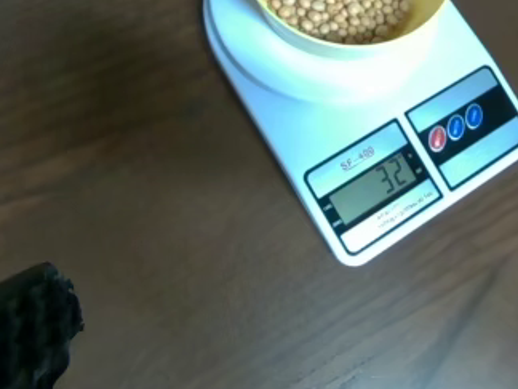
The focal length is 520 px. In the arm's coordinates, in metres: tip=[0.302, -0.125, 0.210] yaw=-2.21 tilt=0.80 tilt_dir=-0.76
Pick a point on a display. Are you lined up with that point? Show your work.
Display: at (389, 176)
Where the gripper would land if it went straight down: (280, 300)
Error right in the picture ≈ 0.060 m
Error up in the picture ≈ 0.070 m
Picture right, in the arm's axes = (cos(yaw), sin(yaw)) = (cos(-2.21), sin(-2.21)) = (-0.597, -0.803)
Picture up, in the arm's axes = (-sin(yaw), cos(yaw)) = (0.803, -0.597)
Move = error right × picture right + error up × picture up = 0.060 × (-0.597, -0.803) + 0.070 × (0.803, -0.597) = (0.020, -0.090) m
Target = tip + move = (0.302, -0.125) + (0.020, -0.090) = (0.322, -0.215) m
Distance to move = √(0.020² + (-0.090)²) = 0.092 m
Lined up (within 0.02 m)? 0.092 ≥ 0.02, so no
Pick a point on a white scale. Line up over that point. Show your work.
White scale: at (392, 133)
Where the gripper would land if it went straight down: (280, 300)
Error right in the picture ≈ 0.063 m
Error up in the picture ≈ 0.095 m
Picture right, in the arm's axes = (cos(yaw), sin(yaw)) = (cos(-2.21), sin(-2.21)) = (-0.597, -0.803)
Picture up, in the arm's axes = (-sin(yaw), cos(yaw)) = (0.803, -0.597)
Move = error right × picture right + error up × picture up = 0.063 × (-0.597, -0.803) + 0.095 × (0.803, -0.597) = (0.039, -0.107) m
Target = tip + move = (0.302, -0.125) + (0.039, -0.107) = (0.341, -0.232) m
Distance to move = √(0.039² + (-0.107)²) = 0.114 m
Already lined up (within 0.02 m)? 0.114 ≥ 0.02, so no
